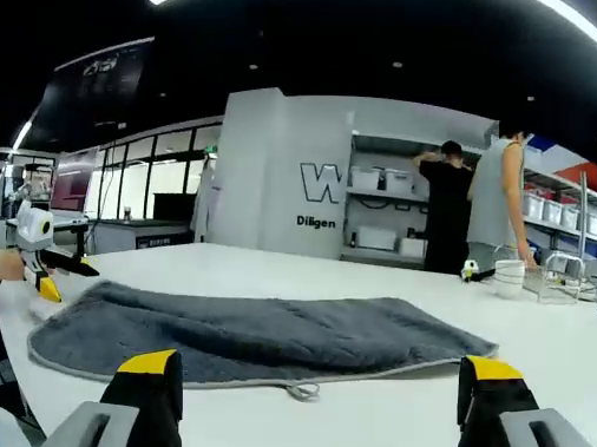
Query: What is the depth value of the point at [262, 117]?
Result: Relative to the camera, the point at [262, 117] sits at a depth of 2.87 metres.
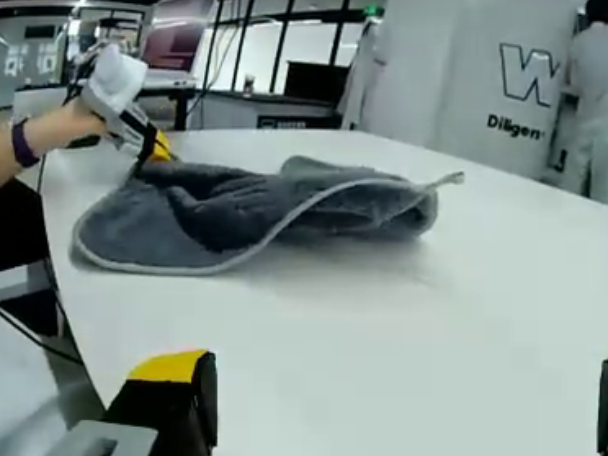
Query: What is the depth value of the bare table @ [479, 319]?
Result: Relative to the camera, the bare table @ [479, 319] sits at a depth of 0.24 metres.
